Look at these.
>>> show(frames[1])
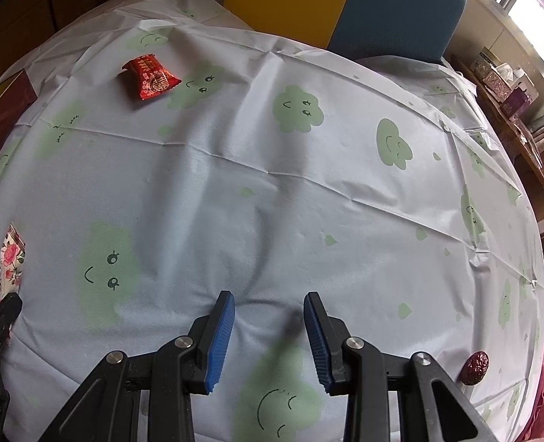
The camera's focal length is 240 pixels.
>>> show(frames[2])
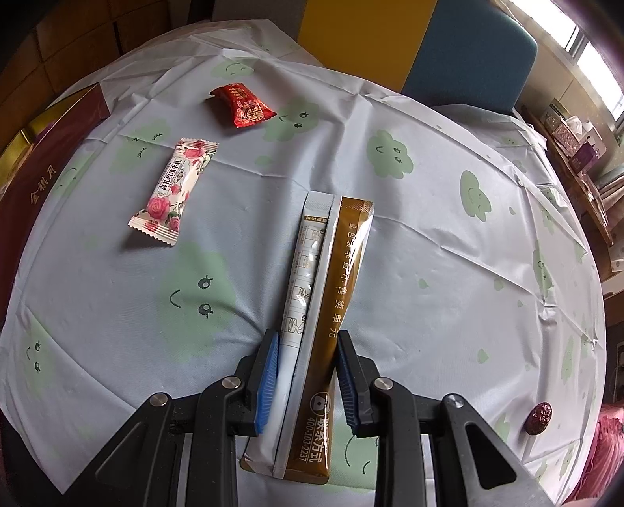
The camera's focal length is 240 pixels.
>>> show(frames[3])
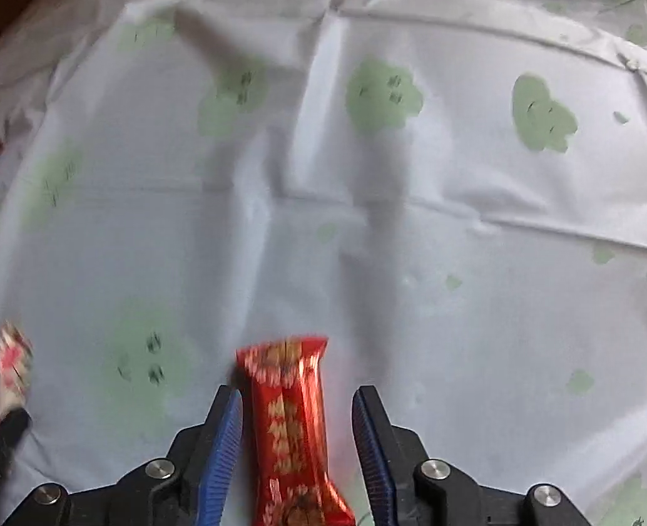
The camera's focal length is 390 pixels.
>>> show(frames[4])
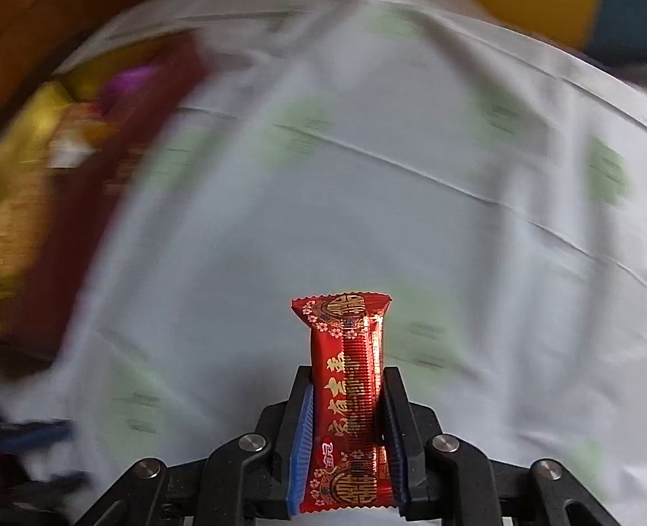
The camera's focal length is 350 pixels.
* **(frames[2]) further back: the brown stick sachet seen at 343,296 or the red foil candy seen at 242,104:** red foil candy
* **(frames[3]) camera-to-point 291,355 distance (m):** 0.144
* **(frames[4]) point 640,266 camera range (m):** 0.160
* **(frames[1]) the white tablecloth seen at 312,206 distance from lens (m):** 0.150
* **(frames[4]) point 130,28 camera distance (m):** 0.429
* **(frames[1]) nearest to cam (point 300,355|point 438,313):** point 300,355
